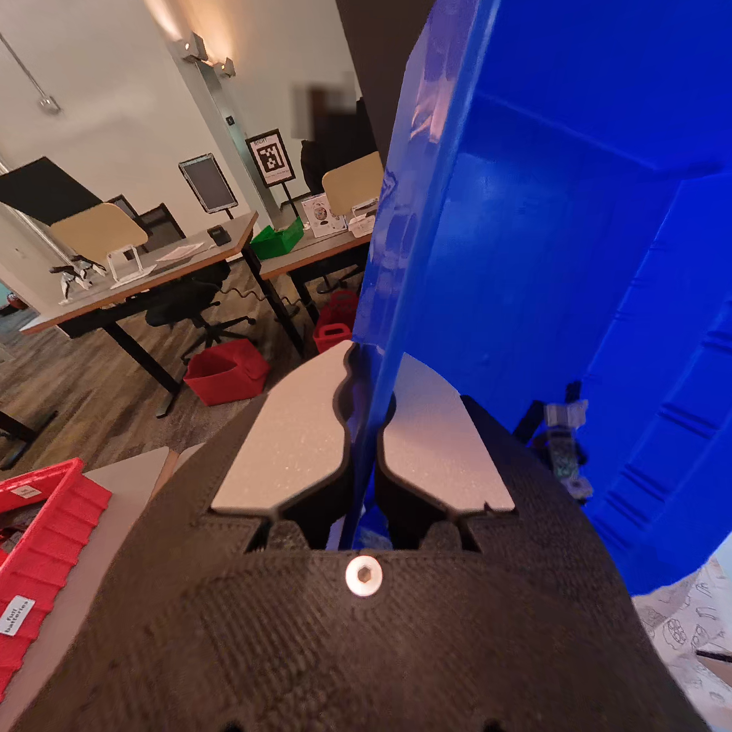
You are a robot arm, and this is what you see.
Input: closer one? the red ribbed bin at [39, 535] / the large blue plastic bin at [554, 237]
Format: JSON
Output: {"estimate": "large blue plastic bin"}
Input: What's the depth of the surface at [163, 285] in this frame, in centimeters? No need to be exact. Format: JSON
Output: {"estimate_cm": 162}
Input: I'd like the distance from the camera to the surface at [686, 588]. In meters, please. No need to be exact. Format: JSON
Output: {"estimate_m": 0.20}
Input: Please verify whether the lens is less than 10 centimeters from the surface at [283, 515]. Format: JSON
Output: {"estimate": true}
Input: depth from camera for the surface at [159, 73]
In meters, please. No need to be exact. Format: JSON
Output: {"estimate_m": 3.18}
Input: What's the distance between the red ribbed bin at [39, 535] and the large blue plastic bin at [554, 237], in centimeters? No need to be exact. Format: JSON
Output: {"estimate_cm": 77}
